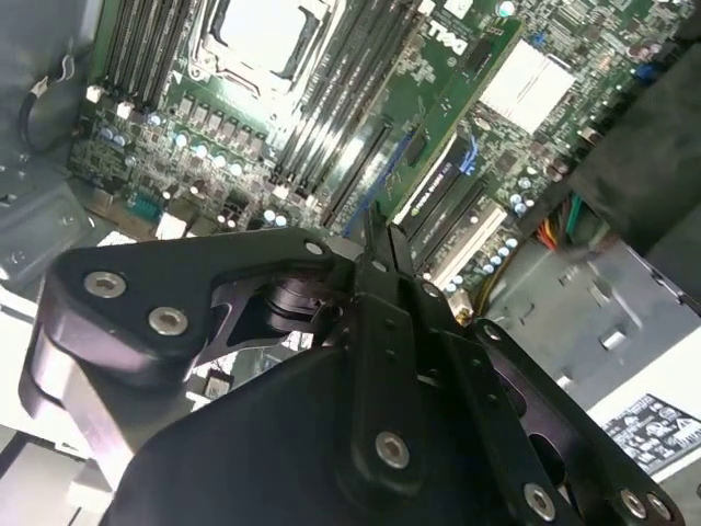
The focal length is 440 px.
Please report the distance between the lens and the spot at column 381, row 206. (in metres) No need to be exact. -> 0.18 metres.
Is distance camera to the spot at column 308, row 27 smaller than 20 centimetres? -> No.
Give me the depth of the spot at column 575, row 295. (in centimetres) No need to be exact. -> 27 centimetres.
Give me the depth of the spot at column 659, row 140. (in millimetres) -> 227 millimetres.
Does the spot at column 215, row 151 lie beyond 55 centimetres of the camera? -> No.
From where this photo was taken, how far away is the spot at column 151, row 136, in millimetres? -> 305 millimetres.
